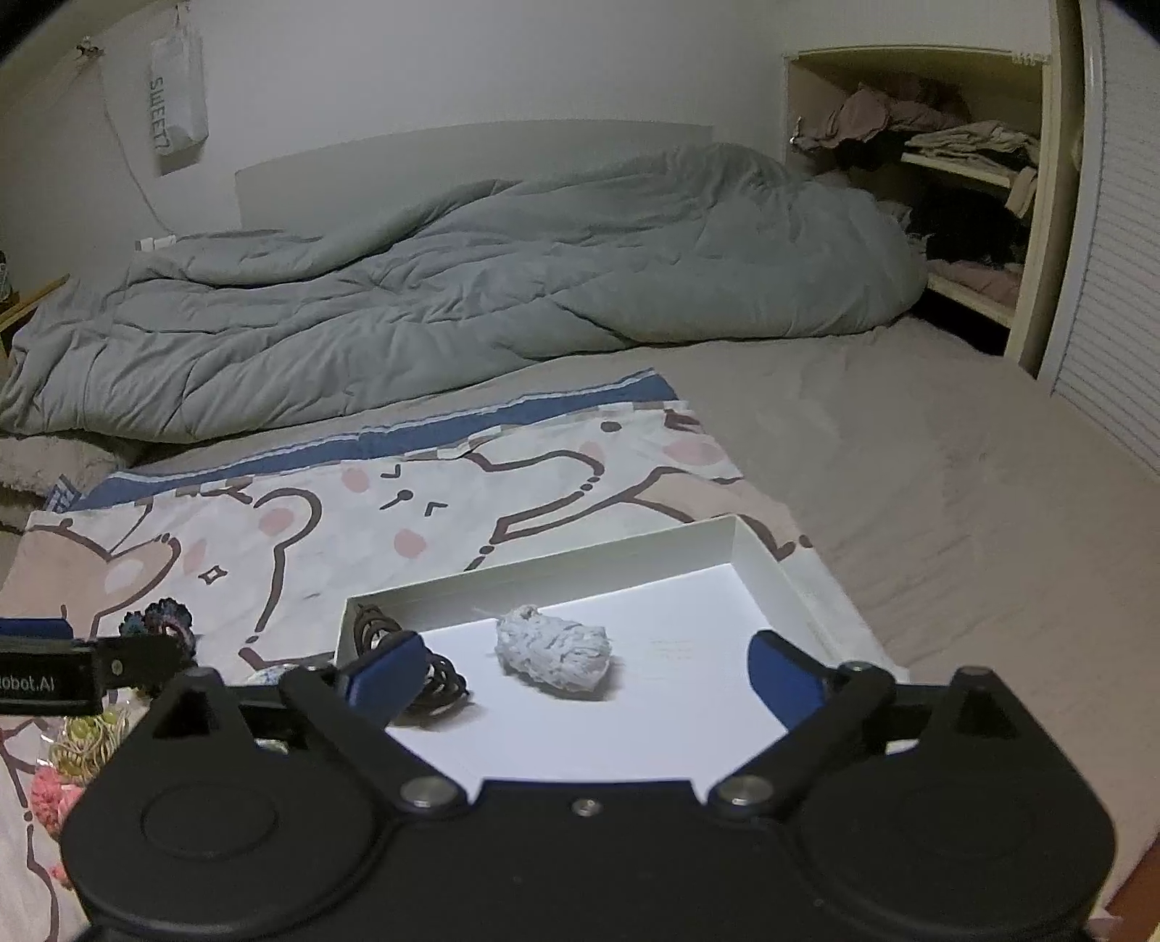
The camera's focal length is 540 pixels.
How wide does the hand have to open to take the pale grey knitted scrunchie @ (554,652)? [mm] 47
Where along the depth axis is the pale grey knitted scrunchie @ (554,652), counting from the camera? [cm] 33.4
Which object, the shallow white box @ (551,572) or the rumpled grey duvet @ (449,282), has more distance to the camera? rumpled grey duvet
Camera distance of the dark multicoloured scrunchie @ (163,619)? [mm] 339
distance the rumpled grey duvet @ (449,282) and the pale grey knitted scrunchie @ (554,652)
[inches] 26.9
